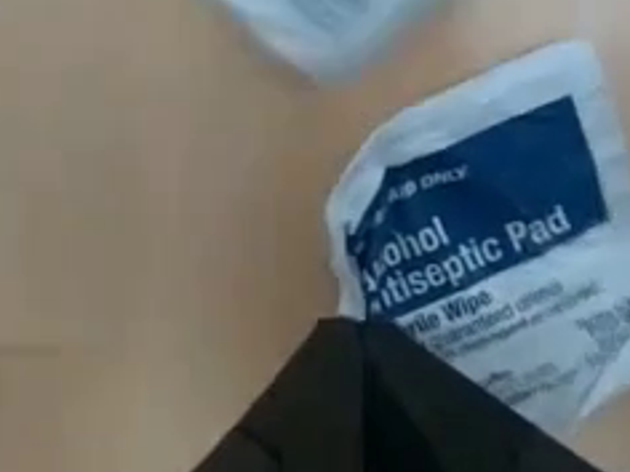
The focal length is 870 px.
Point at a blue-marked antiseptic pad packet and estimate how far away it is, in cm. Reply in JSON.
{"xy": [503, 244], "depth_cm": 10.8}
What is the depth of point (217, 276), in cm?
11.3
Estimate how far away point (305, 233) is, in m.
0.111
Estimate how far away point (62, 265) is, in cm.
11.4
